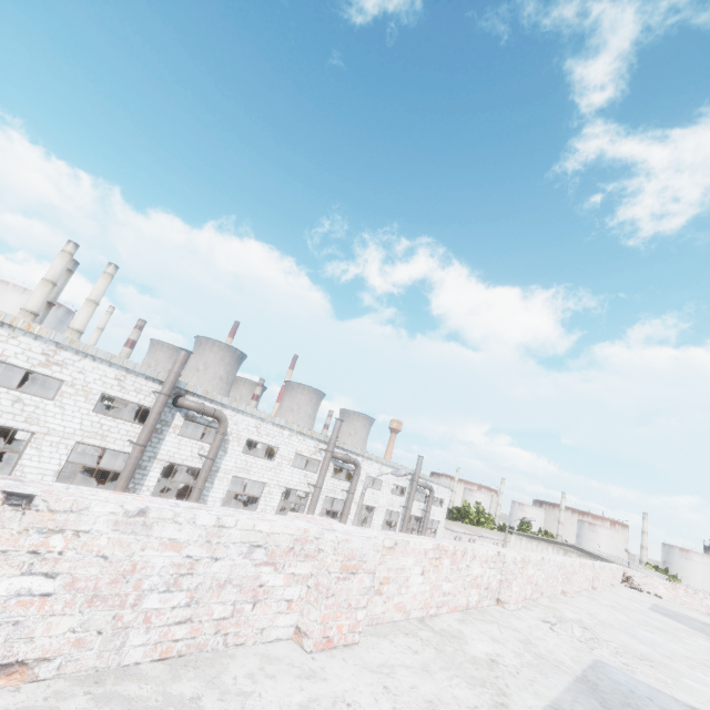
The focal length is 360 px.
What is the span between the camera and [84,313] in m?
66.8

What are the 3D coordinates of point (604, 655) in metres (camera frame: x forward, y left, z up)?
(4.89, -3.43, -4.13)

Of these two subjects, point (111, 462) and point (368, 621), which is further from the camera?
point (111, 462)

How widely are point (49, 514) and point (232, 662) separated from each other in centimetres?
148

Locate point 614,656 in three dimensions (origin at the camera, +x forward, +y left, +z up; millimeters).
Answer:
(4984, -3637, -4229)

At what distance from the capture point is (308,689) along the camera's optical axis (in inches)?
87.4

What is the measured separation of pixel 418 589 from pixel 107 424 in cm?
1957

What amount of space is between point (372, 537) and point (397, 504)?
36.3 metres

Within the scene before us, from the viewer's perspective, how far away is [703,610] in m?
15.9

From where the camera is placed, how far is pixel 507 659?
3.68 meters

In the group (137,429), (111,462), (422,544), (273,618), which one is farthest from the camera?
(111,462)

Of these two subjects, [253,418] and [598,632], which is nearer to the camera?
[598,632]

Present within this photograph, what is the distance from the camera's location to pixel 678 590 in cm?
1656

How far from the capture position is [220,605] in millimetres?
2314

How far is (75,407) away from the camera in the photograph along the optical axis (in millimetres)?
17297

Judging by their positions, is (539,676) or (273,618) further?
(539,676)

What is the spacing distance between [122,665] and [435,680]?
2.27m

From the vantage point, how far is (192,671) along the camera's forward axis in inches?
80.8

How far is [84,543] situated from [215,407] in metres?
22.1

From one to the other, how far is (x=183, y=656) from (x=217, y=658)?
22 centimetres

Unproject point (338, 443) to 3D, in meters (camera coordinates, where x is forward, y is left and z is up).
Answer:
(30.16, 1.37, -7.49)

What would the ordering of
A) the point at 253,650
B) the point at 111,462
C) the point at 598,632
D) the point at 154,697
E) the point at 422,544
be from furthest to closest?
the point at 111,462, the point at 598,632, the point at 422,544, the point at 253,650, the point at 154,697

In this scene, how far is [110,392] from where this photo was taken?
722 inches
